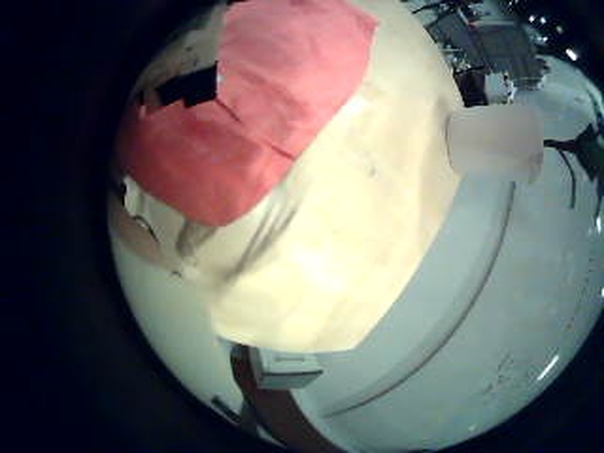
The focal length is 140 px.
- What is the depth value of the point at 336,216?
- 6.7 inches
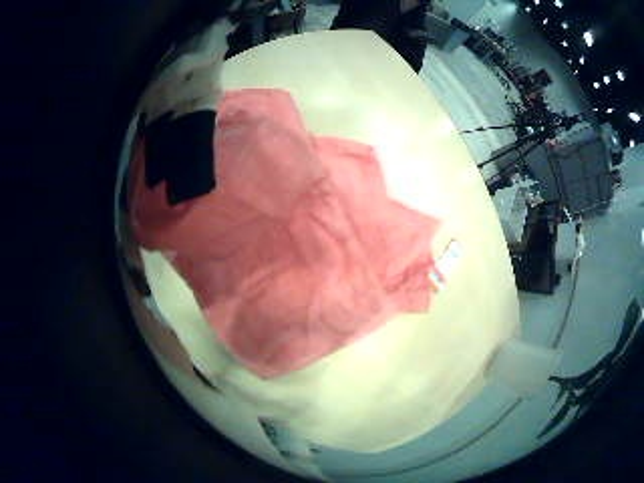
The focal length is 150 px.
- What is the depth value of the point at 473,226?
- 10.6 inches
